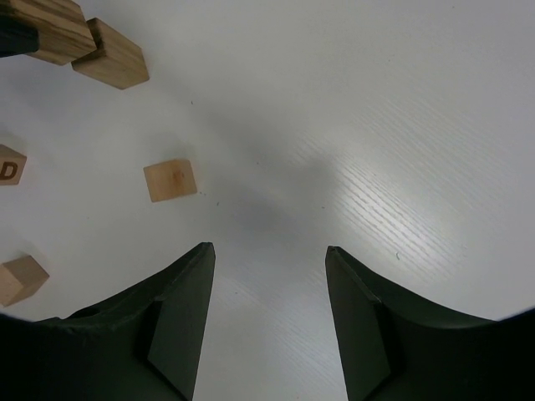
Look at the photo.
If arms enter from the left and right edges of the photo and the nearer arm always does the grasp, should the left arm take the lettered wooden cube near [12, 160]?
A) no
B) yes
B) yes
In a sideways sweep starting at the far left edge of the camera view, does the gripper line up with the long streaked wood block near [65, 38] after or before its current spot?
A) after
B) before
B) before
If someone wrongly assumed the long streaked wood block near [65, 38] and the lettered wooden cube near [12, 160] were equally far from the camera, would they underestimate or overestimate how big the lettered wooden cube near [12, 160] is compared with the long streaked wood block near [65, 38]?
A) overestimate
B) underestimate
B) underestimate
